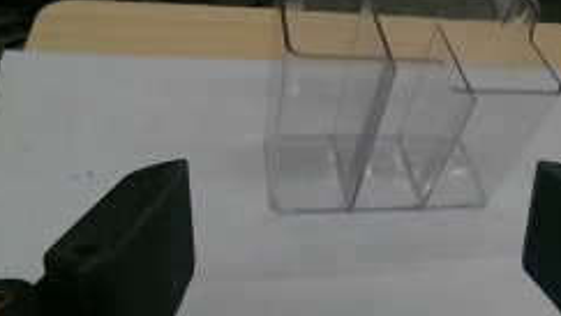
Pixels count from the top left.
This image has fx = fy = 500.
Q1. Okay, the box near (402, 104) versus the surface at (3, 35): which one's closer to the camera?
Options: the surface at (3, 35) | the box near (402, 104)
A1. the box near (402, 104)

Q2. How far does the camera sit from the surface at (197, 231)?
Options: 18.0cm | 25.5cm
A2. 25.5cm

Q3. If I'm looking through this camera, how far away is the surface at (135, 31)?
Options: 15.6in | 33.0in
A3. 15.6in

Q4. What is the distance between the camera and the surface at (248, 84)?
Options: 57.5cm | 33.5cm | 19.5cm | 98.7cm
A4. 33.5cm

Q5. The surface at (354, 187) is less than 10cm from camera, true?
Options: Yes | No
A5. No

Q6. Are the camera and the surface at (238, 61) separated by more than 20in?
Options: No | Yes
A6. No

